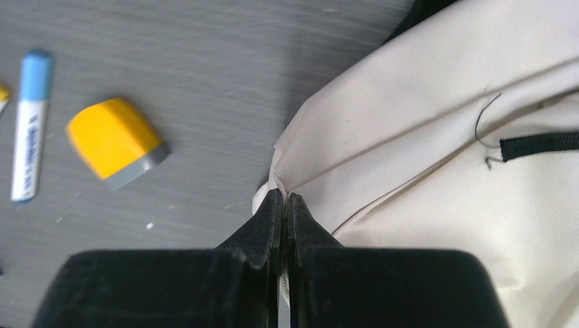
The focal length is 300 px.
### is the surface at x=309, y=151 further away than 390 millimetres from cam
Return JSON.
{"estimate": false}

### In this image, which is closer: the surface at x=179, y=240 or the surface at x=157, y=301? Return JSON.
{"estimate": "surface at x=157, y=301"}

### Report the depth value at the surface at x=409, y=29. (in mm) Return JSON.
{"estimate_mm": 161}

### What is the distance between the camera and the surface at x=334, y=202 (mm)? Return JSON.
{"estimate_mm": 177}

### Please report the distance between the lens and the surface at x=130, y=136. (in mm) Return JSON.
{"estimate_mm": 184}

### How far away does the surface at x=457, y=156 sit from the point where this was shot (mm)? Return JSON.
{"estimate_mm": 171}

